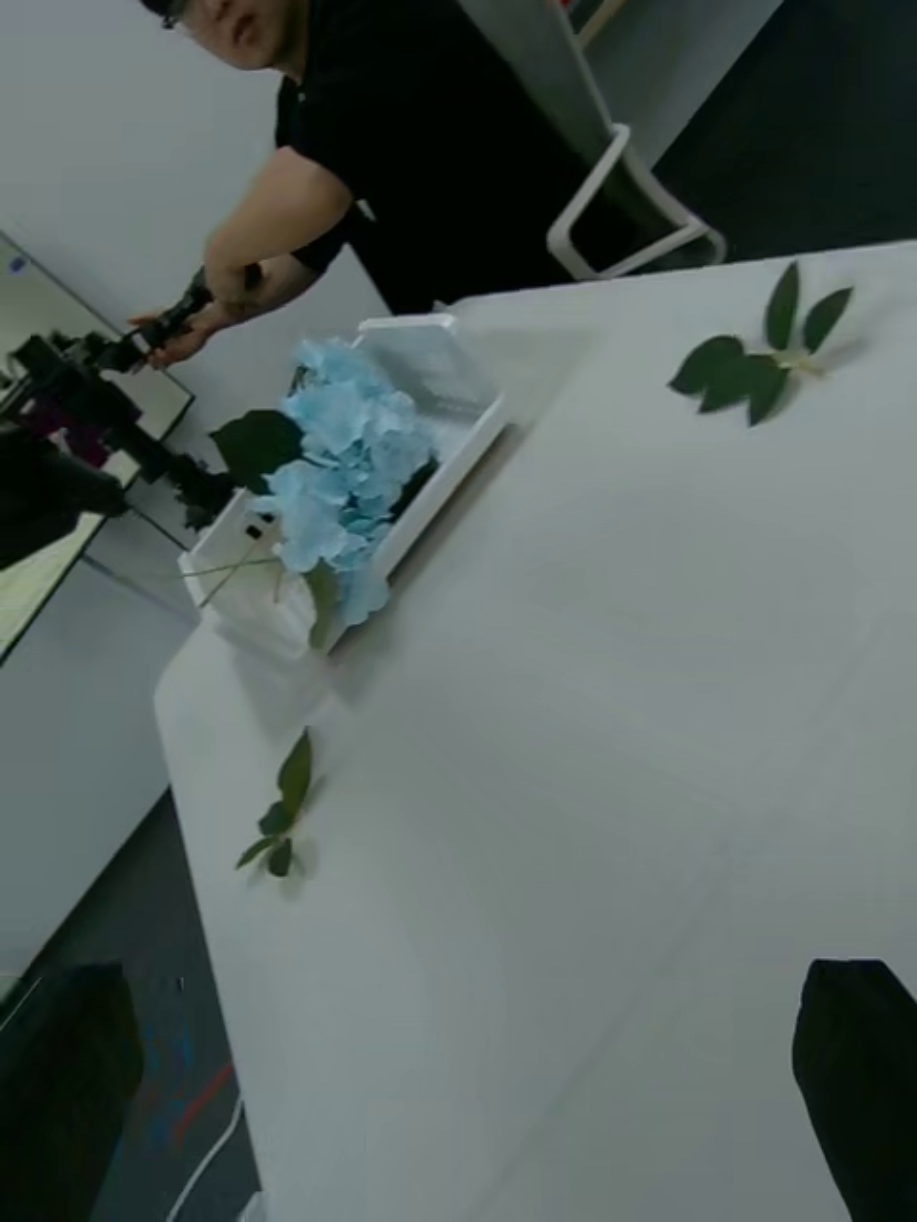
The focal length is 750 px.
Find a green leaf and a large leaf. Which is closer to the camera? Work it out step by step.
Green leaf: at (830, 312), depth ≈ 50.0 cm
Large leaf: at (249, 447), depth ≈ 69.9 cm
Compare the depths: 50.0 < 69.9
Answer: green leaf
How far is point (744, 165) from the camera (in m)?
2.422
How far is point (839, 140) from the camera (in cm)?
211.9
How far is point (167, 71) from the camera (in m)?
2.019
